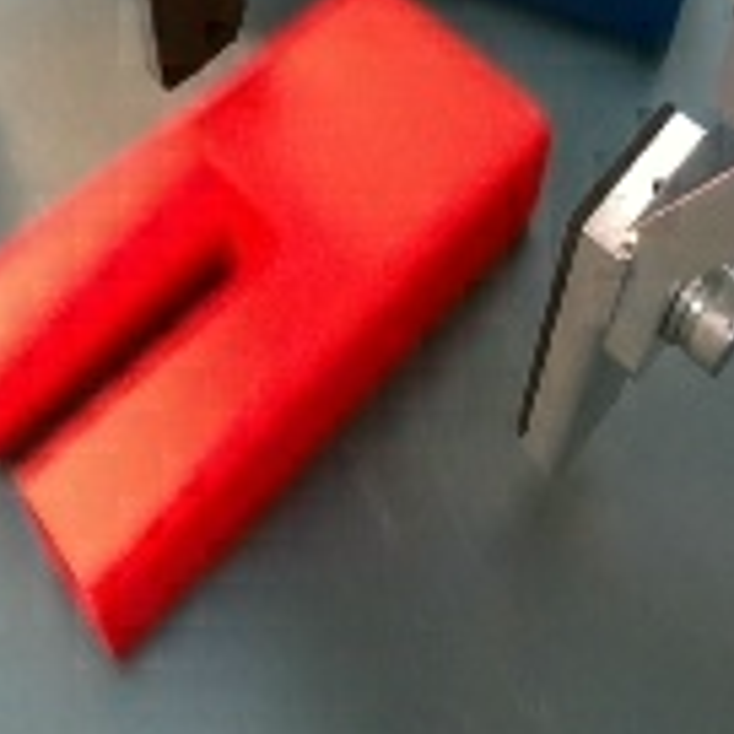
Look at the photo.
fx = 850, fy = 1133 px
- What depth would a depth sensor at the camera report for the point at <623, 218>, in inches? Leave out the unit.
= 4.4
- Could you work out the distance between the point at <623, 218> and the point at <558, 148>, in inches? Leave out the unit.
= 2.7
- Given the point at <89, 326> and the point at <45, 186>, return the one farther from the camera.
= point at <45, 186>
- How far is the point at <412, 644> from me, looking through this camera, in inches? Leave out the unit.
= 5.0
